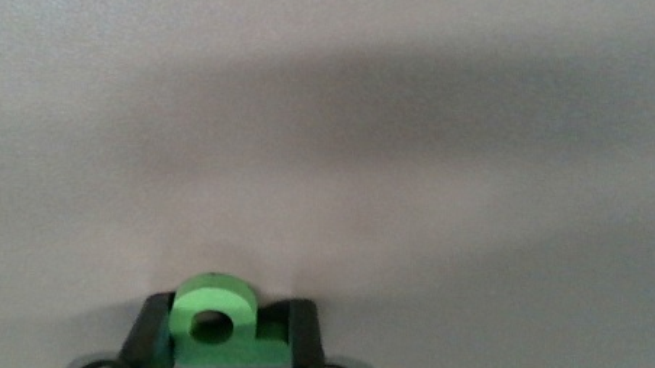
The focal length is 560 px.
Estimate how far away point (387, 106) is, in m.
0.143
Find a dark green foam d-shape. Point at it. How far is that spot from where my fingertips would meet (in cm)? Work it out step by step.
Where the fingertips would meet: at (233, 333), depth ≈ 16.4 cm
Dark green foam d-shape: at (216, 331), depth ≈ 15.4 cm
Ahead = object depth - fingertip depth = 15.4 - 16.4 = -1.0 cm
Right of the fingertips ≈ -0.4 cm
Down from the fingertips ≈ -0.4 cm
Straight-line distance = √(ahead² + right² + down²) = √((-1.0)² + (-0.4)² + (-0.4)²) = 1.1 cm
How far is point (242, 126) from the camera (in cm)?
14.5
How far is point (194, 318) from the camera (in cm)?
15.5
